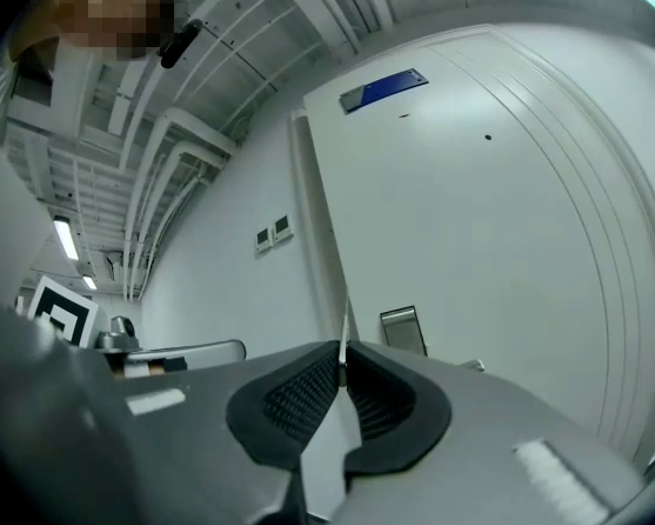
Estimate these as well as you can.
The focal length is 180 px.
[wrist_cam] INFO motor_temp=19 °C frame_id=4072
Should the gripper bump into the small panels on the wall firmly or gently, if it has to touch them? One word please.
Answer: Gently
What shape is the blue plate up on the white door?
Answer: A flat rectangle
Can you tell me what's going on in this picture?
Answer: A gripper with black textured fingertips points toward a large white door, with small wall panels beside it and exposed white pipes along the ceiling.
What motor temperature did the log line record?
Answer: The log recorded a motor temperature of 19 °C.
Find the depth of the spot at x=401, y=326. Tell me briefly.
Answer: The spot at x=401, y=326 is at a depth of 31.5 centimetres.
